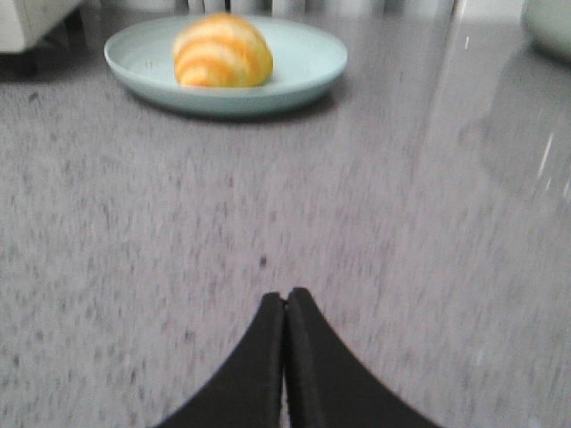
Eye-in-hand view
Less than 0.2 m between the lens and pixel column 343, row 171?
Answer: no
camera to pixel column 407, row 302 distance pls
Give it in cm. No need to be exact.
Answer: roughly 19 cm
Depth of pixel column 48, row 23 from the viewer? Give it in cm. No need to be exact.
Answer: roughly 37 cm
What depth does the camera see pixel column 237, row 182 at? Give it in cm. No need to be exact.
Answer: roughly 26 cm
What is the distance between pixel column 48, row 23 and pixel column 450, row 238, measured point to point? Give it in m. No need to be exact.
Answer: roughly 0.36 m
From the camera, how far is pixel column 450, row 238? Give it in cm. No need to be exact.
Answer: roughly 23 cm
